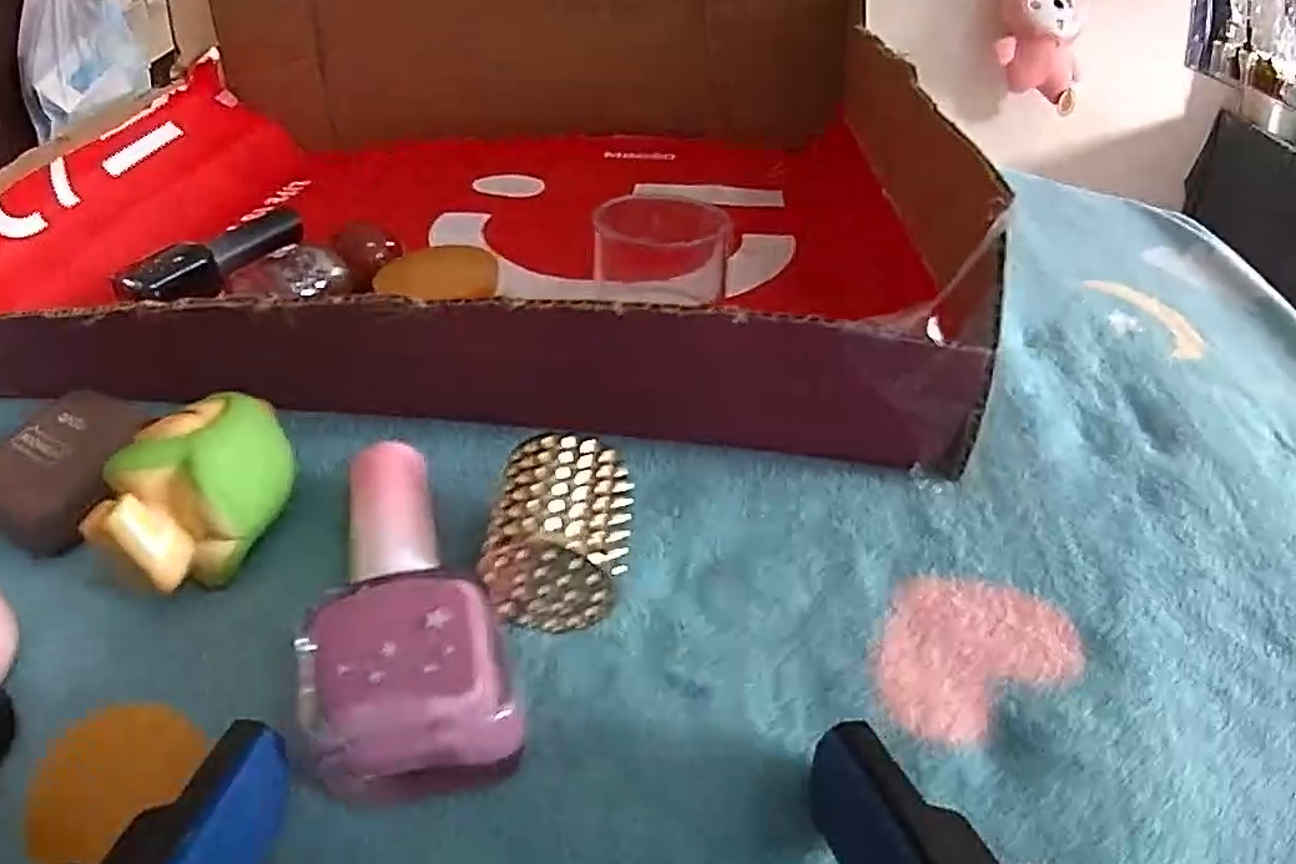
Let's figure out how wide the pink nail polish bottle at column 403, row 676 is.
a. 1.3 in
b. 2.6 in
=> a
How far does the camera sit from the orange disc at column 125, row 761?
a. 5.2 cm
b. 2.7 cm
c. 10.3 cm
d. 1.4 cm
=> c
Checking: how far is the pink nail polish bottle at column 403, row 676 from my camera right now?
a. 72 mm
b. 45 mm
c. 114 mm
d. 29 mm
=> c
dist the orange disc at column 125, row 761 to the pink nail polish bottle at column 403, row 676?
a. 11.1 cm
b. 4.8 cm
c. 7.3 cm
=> b
